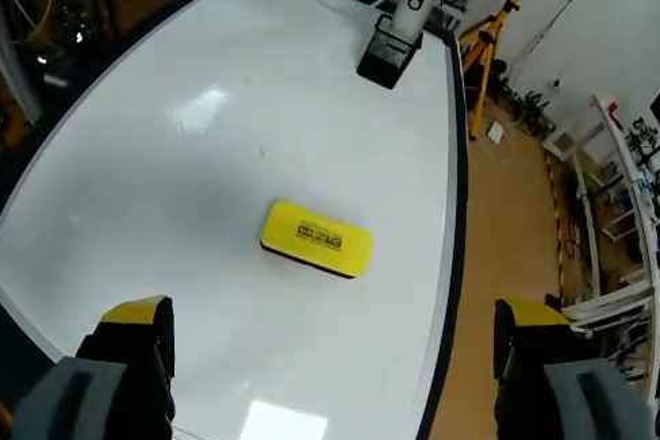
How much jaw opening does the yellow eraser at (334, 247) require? About 5.1cm
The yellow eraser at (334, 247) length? About 11.0cm
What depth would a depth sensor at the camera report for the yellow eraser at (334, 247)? About 28.1cm
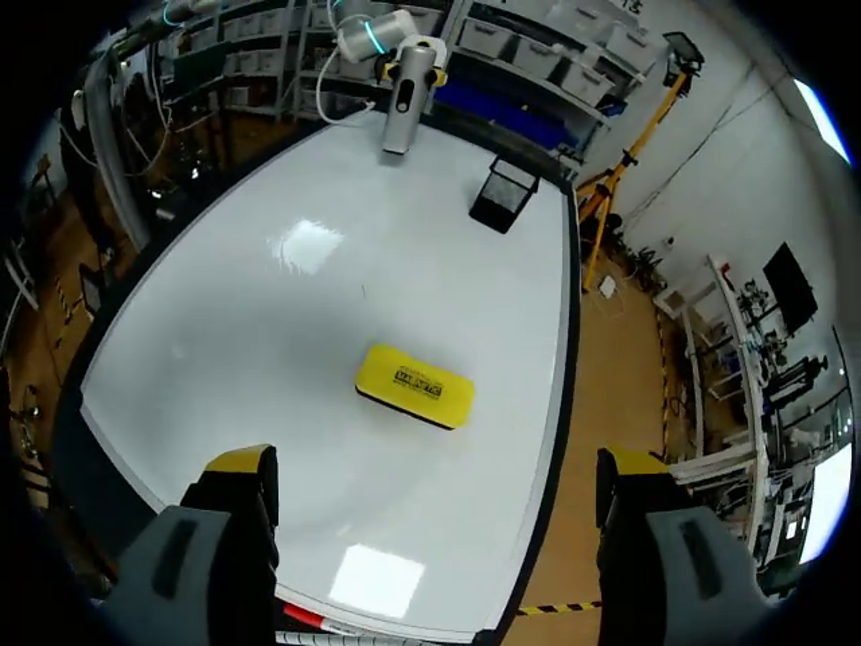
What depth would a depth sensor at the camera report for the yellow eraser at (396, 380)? About 25.9cm
